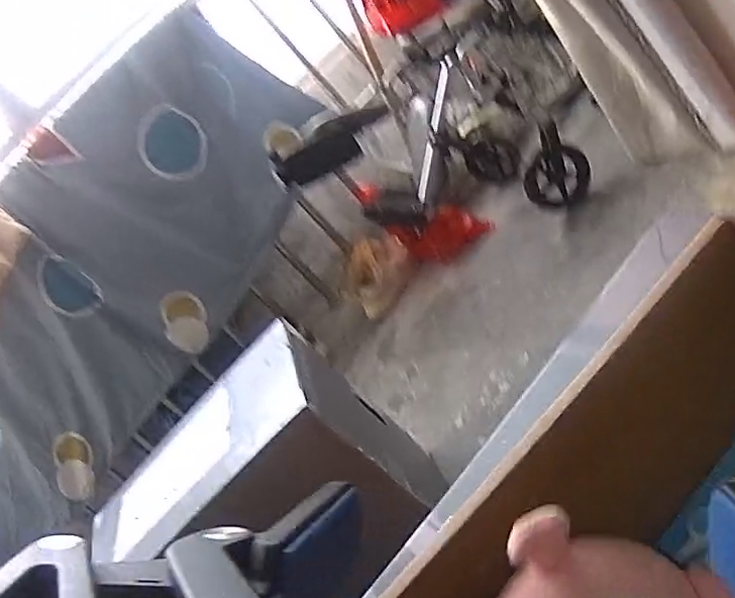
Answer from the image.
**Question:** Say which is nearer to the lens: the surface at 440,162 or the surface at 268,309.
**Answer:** When the surface at 440,162 and the surface at 268,309 are compared by distance to the camera, the closer is the surface at 440,162.

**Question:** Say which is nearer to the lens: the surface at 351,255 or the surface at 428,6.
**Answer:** When the surface at 351,255 and the surface at 428,6 are compared by distance to the camera, the closer is the surface at 428,6.

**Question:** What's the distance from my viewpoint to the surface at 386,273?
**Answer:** The depth at the surface at 386,273 is 2.04 metres.

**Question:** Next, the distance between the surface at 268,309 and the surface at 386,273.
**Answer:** Going straight from the surface at 268,309 to the surface at 386,273 covers 0.47 metres.

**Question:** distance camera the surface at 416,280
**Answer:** From the lens, the surface at 416,280 is about 2.03 metres away.

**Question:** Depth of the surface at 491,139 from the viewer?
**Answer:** Seen from the camera, the surface at 491,139 lies at a depth of 2.04 metres.

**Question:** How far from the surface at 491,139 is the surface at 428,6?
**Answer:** Straight-line distance, the surface at 428,6 to the surface at 491,139: 0.41 metres.

